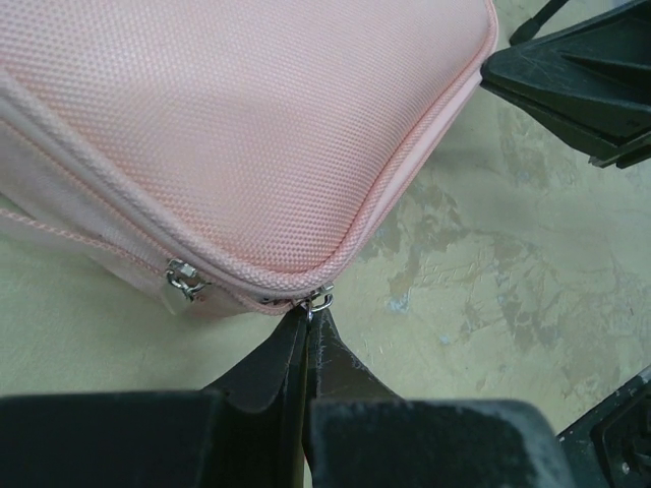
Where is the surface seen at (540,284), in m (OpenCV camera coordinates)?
(0.189, 0.033, 0.357)

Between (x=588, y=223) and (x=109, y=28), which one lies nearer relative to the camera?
(x=109, y=28)

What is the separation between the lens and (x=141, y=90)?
0.335 feet

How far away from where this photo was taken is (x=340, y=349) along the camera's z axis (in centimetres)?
10.0

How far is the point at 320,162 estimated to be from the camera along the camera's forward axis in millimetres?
122

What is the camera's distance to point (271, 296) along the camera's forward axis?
112 mm

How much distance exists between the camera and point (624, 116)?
182mm

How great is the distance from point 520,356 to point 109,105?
331mm

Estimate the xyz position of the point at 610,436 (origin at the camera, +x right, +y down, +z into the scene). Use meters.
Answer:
(0.254, 0.172, 0.357)

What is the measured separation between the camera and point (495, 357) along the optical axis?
0.999 feet

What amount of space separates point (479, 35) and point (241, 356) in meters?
0.200

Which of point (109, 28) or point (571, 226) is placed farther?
point (571, 226)

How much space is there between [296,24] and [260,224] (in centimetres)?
7.0

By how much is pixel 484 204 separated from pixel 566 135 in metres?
0.122

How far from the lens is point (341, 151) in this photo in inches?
4.99

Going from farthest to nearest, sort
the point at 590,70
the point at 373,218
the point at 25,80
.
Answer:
the point at 590,70, the point at 373,218, the point at 25,80

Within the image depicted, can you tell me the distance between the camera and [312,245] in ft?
0.381

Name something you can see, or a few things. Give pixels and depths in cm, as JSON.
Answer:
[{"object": "kit", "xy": [255, 122], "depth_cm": 11.5}]
